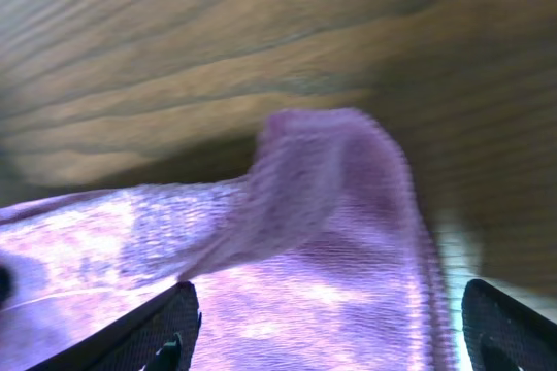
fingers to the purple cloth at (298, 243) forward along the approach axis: 34 mm
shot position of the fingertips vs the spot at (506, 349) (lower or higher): higher
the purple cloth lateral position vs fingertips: left: 10 mm
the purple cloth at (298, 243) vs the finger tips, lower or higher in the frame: higher
